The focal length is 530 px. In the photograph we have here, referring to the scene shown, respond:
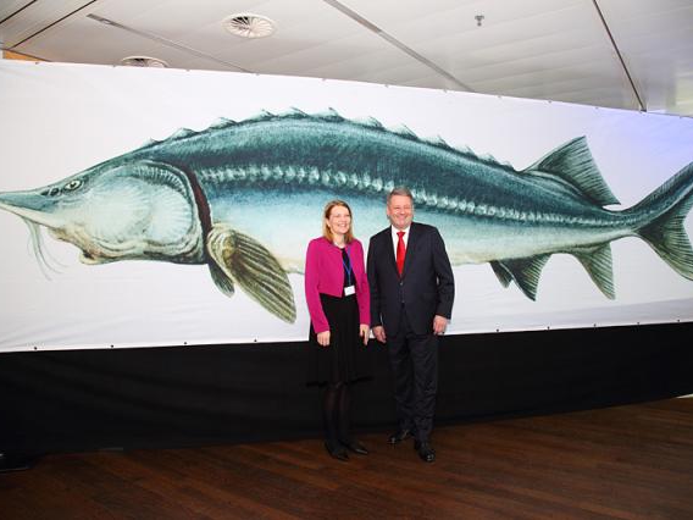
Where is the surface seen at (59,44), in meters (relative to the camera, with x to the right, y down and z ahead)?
(-1.96, -1.47, 3.63)

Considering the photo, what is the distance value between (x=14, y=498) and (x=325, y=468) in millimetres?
1389

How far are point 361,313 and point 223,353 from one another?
81 centimetres

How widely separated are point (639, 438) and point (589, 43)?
101 inches

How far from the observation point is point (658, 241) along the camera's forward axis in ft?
12.2

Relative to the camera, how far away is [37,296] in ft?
9.13

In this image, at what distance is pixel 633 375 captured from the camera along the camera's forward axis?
372 cm

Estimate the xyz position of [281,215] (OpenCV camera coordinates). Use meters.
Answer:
(-0.37, -0.26, 3.03)

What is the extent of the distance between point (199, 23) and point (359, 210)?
1.57 meters

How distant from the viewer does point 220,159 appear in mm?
2990

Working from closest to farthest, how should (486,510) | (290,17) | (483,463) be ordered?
1. (486,510)
2. (483,463)
3. (290,17)

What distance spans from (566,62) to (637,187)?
1.07 metres

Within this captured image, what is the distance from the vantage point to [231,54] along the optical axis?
12.7 ft

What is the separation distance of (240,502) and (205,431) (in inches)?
31.1

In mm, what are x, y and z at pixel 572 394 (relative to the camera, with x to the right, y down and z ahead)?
(1553, 924, 3579)

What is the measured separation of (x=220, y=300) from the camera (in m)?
2.96

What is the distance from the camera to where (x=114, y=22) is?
130 inches

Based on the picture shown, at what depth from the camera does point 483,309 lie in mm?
3322

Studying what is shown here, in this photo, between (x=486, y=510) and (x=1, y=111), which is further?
(x=1, y=111)

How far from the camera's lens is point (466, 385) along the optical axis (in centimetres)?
334

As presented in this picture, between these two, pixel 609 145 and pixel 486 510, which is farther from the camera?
pixel 609 145

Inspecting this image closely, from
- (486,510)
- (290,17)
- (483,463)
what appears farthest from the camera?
(290,17)

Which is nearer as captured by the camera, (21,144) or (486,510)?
(486,510)
